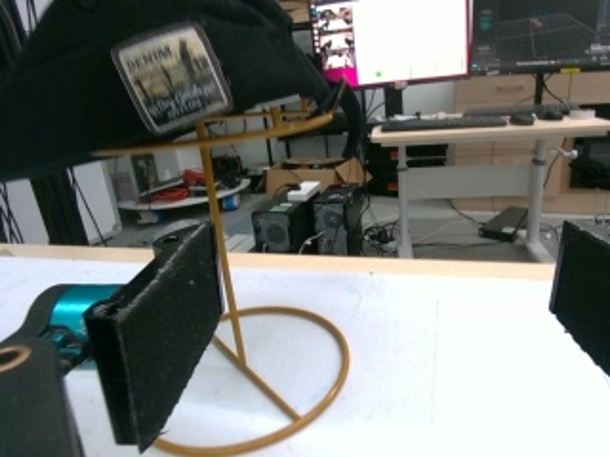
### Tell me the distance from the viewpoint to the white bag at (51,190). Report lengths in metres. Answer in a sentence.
I can't answer that: there isn't a white bag in the photo.

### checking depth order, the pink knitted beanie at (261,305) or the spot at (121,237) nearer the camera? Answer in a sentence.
I'd need a view that shows the pink knitted beanie, and this one doesn't.

